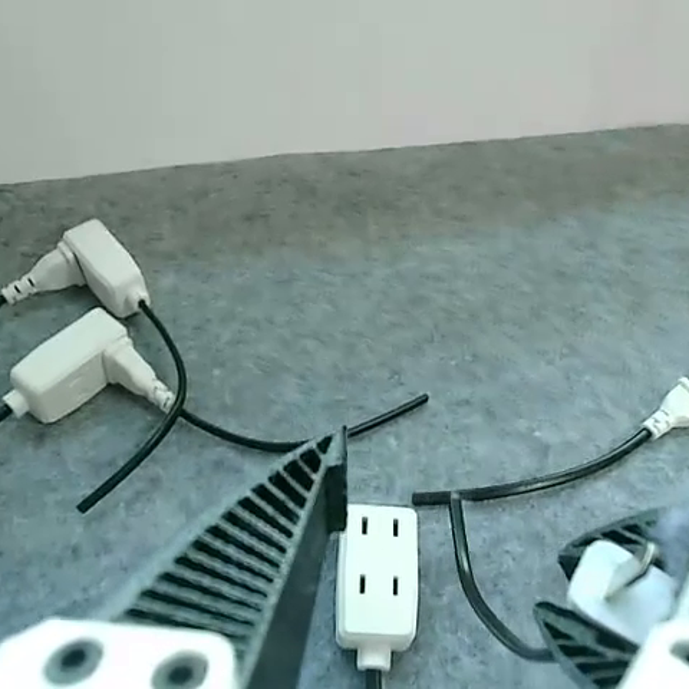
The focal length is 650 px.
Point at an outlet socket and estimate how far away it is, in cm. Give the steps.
Location: (376, 567)
Edge pixels: (335, 596), (418, 596)
Span in pixels = 418 - 335 = 83 px
Real span ≈ 3.2 cm
Distance from the camera = focal length · real span / span in pixels = 650 · 3.2 / 83 = 25.1 cm
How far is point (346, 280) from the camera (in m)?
0.377
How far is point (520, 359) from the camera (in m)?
0.351
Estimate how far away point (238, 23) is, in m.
0.412
